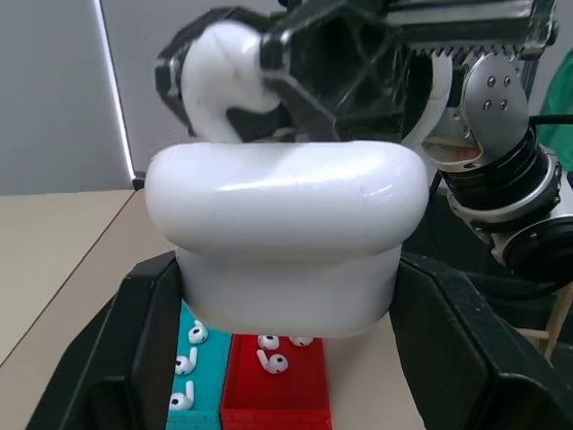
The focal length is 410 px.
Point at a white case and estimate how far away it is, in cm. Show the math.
Pixel: (284, 227)
Edge pixels: (169, 241), (406, 238)
Span in the image = sqrt((406 - 169)**2 + (241 - 238)**2) = 237 px
Actual span ~ 4.4 cm
Depth = focal length * actual span / span in the image = 410 * 4.4 / 237 = 7.6 cm
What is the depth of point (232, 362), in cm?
30.9
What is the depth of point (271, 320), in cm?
9.1
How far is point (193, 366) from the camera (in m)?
0.32
